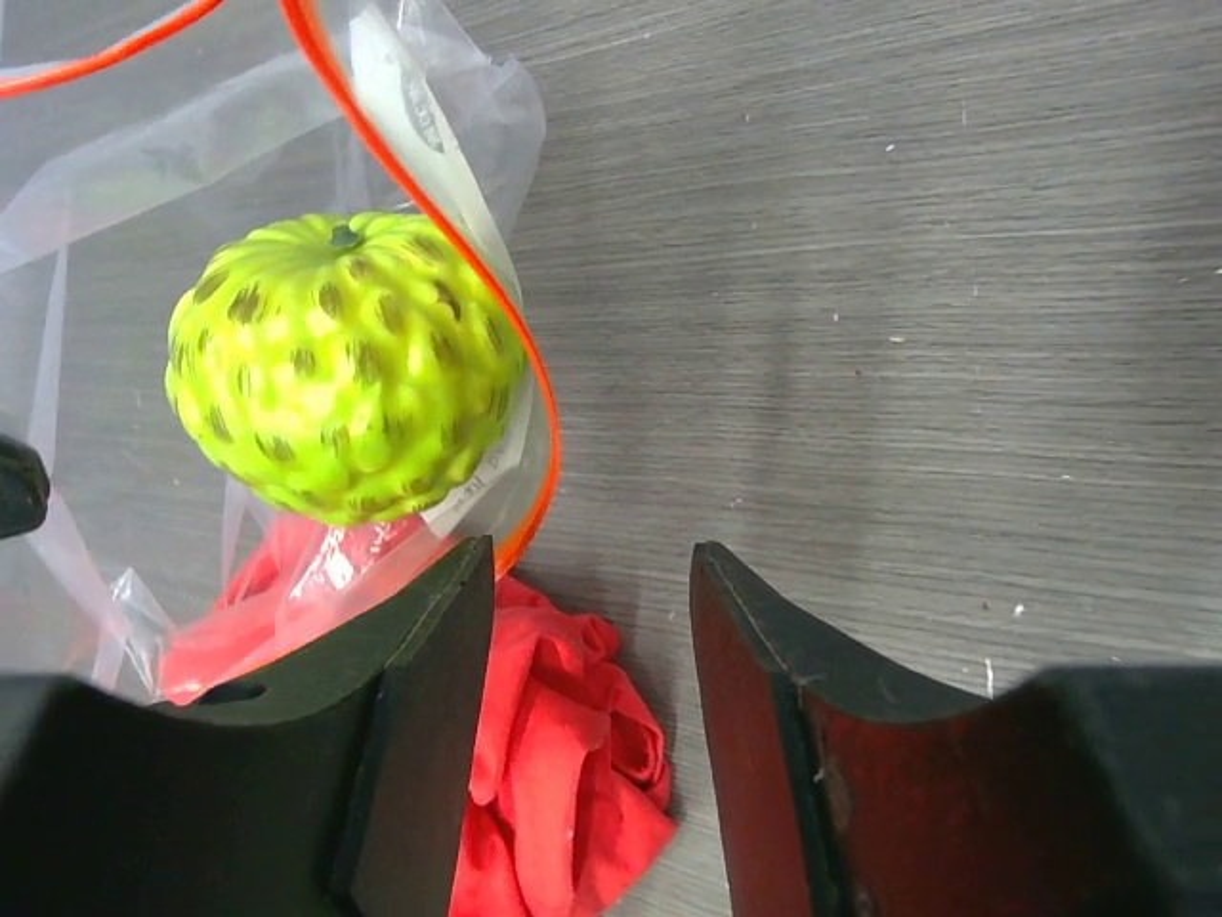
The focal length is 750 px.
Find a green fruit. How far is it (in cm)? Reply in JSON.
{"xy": [346, 371], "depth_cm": 14.1}
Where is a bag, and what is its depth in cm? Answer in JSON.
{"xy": [239, 115], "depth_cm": 42.4}
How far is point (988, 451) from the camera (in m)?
0.228
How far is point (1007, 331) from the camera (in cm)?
22.7
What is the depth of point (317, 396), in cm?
14.2
